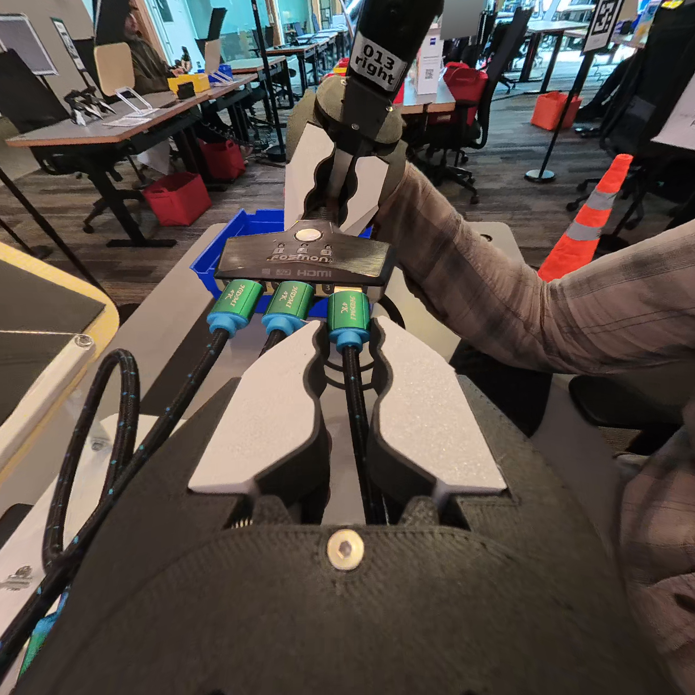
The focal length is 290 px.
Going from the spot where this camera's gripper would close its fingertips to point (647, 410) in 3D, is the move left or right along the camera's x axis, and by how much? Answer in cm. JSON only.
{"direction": "right", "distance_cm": 34.4}

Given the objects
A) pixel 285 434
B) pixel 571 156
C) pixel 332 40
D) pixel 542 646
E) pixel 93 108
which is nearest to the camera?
pixel 542 646

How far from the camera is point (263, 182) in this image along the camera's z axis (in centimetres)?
296.3

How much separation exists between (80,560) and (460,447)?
115 millimetres

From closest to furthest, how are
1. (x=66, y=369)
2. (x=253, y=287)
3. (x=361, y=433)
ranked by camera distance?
(x=361, y=433)
(x=253, y=287)
(x=66, y=369)

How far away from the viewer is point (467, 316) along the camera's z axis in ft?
1.18

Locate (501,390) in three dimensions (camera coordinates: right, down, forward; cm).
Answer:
(20.0, 5.5, 37.8)

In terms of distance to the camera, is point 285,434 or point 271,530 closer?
point 271,530

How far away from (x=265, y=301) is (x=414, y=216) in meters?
0.29

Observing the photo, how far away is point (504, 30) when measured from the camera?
8.564 feet

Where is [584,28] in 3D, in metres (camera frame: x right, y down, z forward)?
(2.963, -4.001, 3.652)

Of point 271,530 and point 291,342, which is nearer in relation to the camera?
point 271,530

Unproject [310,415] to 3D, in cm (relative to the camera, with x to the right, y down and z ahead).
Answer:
(-1.0, 1.8, 7.9)

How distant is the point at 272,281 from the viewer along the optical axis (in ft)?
0.50

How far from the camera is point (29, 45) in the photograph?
215.8cm

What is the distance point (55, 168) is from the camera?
2.15 metres

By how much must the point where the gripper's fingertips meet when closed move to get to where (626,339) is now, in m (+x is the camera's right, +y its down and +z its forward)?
(0.269, 0.003, 0.139)

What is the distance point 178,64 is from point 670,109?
12.508 ft

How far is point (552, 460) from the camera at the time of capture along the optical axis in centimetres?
33.5

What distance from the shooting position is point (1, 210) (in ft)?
9.76

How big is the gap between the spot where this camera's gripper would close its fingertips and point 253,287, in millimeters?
53

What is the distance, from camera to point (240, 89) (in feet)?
10.15

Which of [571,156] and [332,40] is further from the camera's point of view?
[332,40]

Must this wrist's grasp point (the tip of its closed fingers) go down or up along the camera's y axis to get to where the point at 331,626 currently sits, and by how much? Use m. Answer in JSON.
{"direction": "down", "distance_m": 0.050}

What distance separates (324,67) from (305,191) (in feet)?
21.63

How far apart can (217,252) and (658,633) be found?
0.70m

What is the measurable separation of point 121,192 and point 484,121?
3043 mm
